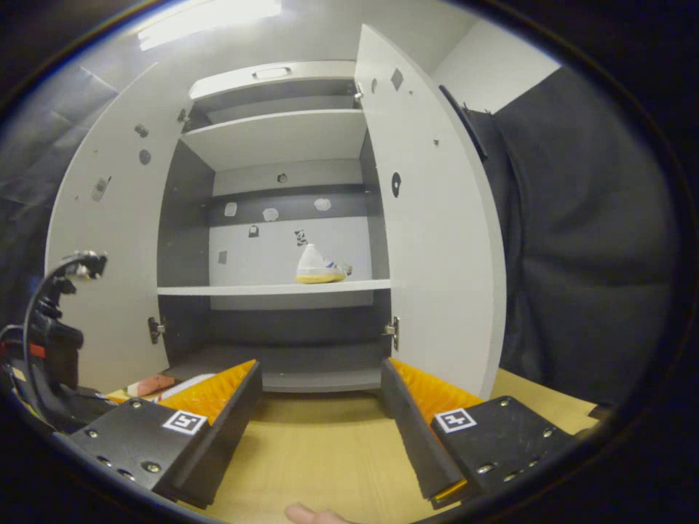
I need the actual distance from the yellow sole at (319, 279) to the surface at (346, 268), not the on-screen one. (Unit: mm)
about 269 mm
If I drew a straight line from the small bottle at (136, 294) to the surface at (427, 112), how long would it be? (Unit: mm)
not in frame
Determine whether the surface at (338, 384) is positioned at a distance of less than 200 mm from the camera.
no
